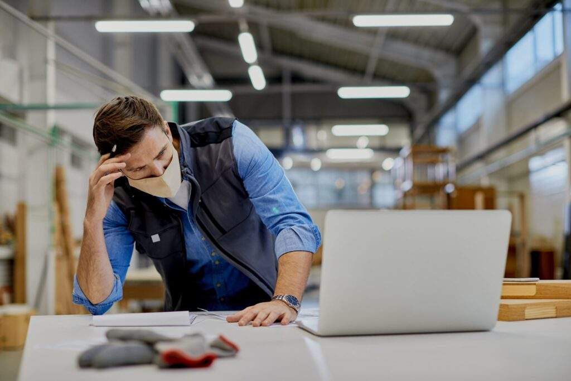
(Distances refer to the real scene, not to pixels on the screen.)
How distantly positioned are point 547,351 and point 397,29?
39.3 ft

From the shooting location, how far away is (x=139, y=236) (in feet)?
5.73

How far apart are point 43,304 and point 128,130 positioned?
516 centimetres

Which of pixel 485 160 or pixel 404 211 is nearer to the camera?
pixel 404 211

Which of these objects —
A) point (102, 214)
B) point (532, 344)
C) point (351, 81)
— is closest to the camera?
point (532, 344)

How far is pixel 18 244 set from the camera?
609 centimetres

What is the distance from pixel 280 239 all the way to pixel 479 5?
10022mm

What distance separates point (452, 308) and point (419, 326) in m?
0.07

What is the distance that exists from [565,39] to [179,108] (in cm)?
1089

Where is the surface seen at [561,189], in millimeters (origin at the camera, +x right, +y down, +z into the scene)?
(3979, -16, 7840)

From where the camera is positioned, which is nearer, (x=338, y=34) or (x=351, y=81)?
(x=338, y=34)

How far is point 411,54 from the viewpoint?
13047 mm

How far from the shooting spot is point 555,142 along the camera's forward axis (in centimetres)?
782

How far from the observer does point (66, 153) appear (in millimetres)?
7758

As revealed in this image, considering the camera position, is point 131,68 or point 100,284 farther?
point 131,68

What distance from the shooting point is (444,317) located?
109cm

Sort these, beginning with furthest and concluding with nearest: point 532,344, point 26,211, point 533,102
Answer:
point 533,102 → point 26,211 → point 532,344

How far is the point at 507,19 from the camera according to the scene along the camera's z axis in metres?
10.1

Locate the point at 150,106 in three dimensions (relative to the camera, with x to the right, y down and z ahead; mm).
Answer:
(-401, -250, 1616)

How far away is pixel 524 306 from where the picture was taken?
1345mm

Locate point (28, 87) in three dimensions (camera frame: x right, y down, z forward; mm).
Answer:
(-3129, -1250, 6621)

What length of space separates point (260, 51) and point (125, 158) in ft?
49.9

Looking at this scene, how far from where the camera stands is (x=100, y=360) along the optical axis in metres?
0.78
